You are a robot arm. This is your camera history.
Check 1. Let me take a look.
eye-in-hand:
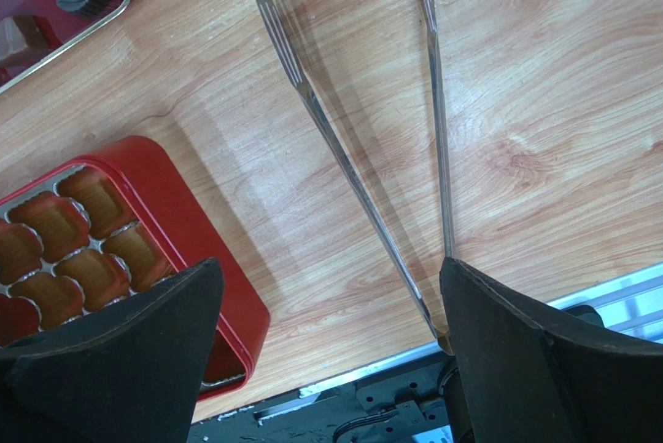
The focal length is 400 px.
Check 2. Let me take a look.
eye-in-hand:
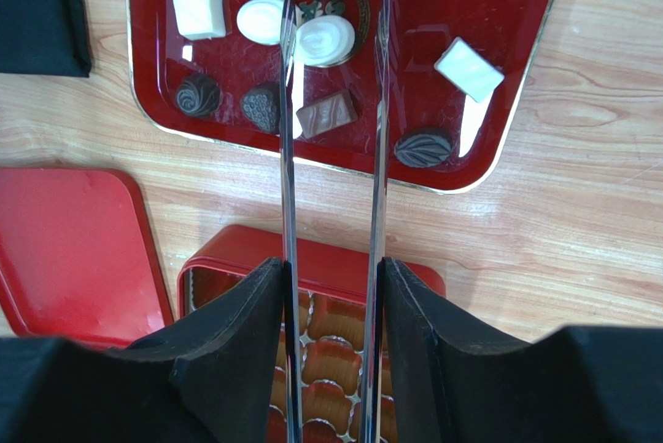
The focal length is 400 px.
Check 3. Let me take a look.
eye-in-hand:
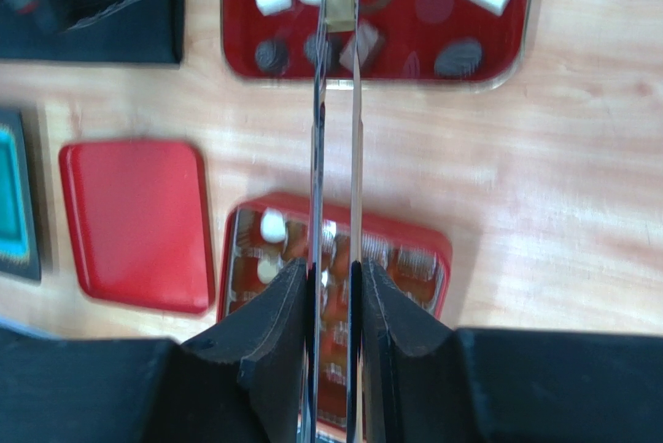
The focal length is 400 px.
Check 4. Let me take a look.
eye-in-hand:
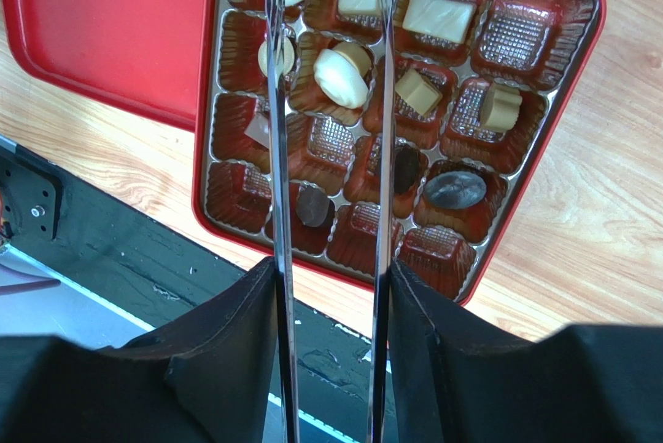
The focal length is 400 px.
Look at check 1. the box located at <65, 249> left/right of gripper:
Left
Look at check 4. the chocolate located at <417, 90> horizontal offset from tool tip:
5 cm to the right
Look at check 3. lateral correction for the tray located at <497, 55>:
12 cm to the right
